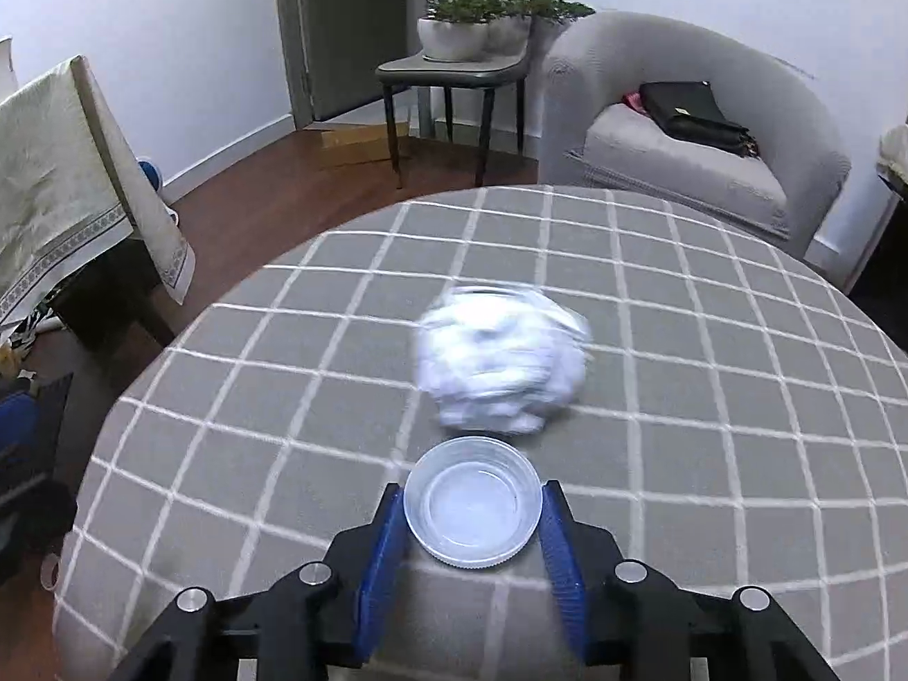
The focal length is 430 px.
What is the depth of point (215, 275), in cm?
105.9
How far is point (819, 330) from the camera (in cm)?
18.5
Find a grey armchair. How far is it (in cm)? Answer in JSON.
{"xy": [681, 143], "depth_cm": 78.8}
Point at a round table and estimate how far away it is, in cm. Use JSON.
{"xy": [750, 400], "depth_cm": 15.5}
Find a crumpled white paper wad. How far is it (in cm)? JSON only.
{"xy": [504, 368], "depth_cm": 12.2}
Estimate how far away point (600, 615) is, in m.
0.069
